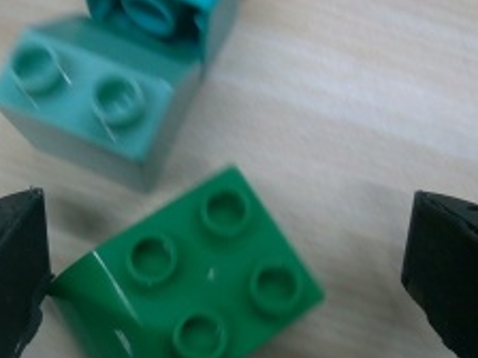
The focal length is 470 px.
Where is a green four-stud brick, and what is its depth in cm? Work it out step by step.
Pixel: (197, 288)
Edge pixels: (89, 356), (278, 228)
Apparent size = sqrt((278 - 89)**2 + (356 - 228)**2) = 228 px
True size ~ 4.2 cm
Distance = focal length * true size / apparent size = 470 * 4.2 / 228 = 8.7 cm
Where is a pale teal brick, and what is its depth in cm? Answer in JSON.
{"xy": [90, 96], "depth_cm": 8.1}
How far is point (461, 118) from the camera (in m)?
0.118
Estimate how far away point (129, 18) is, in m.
0.105
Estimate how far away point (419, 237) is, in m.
0.085
